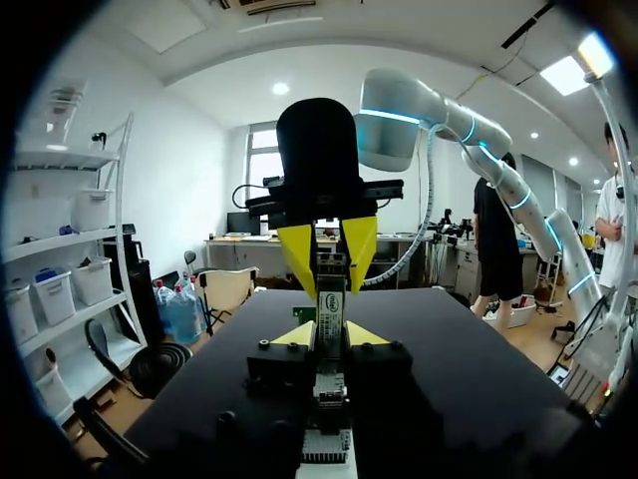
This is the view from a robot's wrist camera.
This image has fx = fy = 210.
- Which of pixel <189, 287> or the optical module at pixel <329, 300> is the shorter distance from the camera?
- The optical module at pixel <329, 300>.
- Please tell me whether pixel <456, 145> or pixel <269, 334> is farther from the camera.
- Pixel <456, 145>.
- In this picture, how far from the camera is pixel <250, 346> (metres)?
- About 0.38 metres.
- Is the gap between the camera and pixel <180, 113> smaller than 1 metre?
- Nope.
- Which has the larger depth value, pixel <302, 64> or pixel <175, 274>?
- Pixel <175, 274>.
